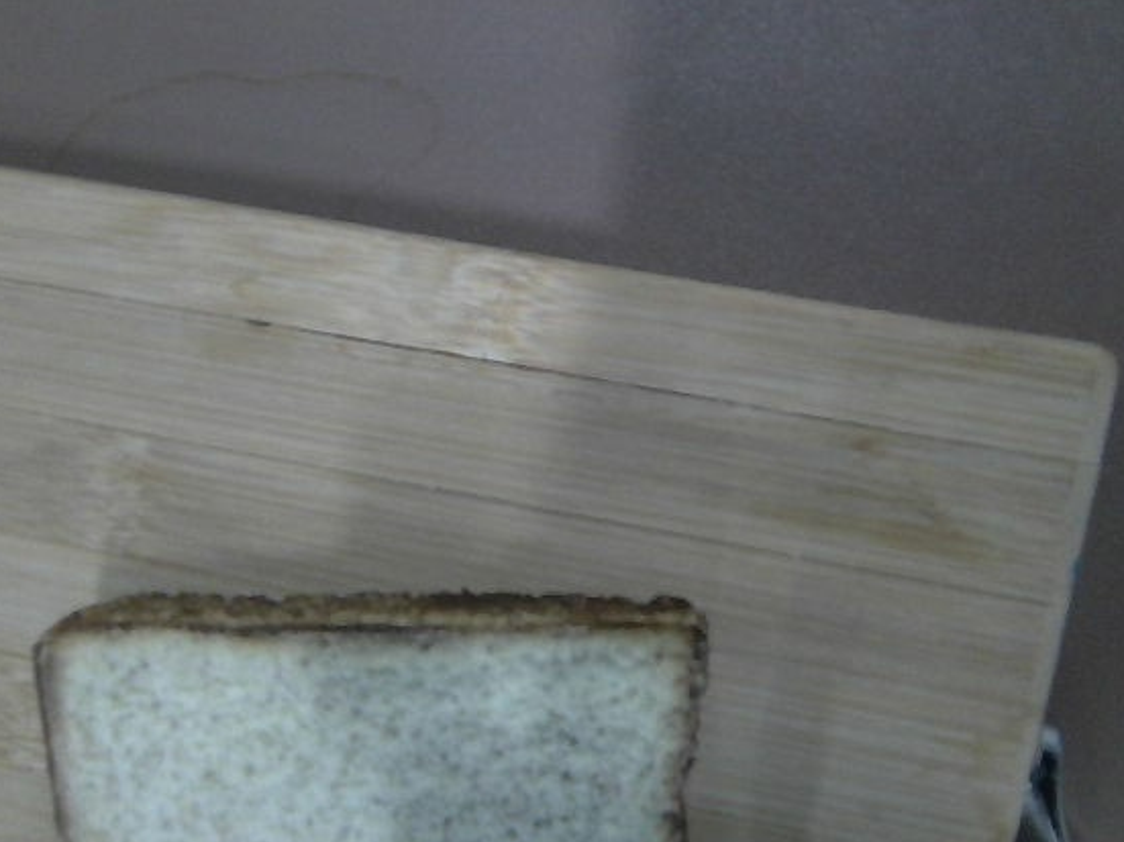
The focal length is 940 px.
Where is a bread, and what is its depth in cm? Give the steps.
Location: (355, 749)
Edge pixels: (49, 751), (690, 751)
Span in pixels = 690 − 49 = 641 px
Real span ≈ 10.0 cm
Depth = focal length × real span ÷ span in pixels = 940 × 10.0 ÷ 641 = 14.7 cm
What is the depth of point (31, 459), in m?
0.168
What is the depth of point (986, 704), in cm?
14.9
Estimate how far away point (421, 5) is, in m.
0.169
